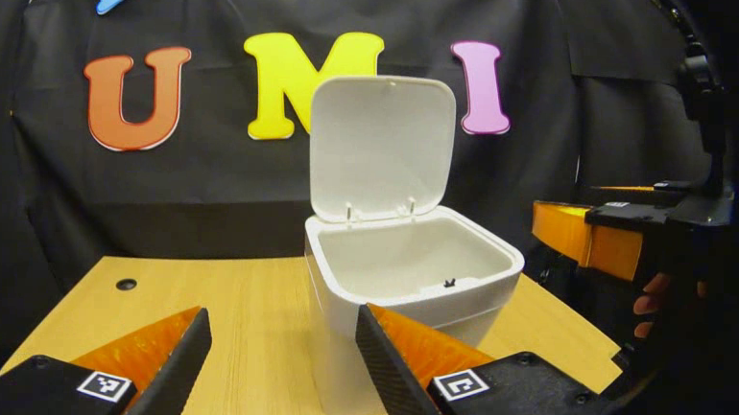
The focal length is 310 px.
[INFO] range to the desk near 245,399: 0.319 m
[INFO] estimated depth of the point at 120,215: 0.604 m
